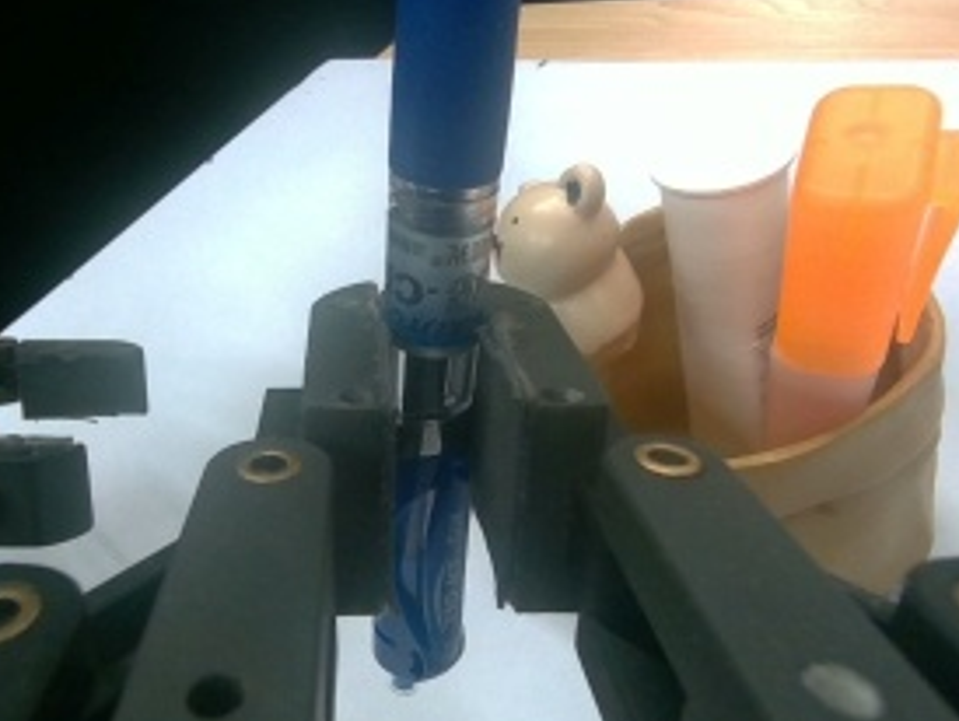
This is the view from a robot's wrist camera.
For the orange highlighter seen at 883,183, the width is 1.9 cm.
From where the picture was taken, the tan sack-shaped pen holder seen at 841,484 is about 12.9 cm away.
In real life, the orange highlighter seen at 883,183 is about 5.2 cm long.
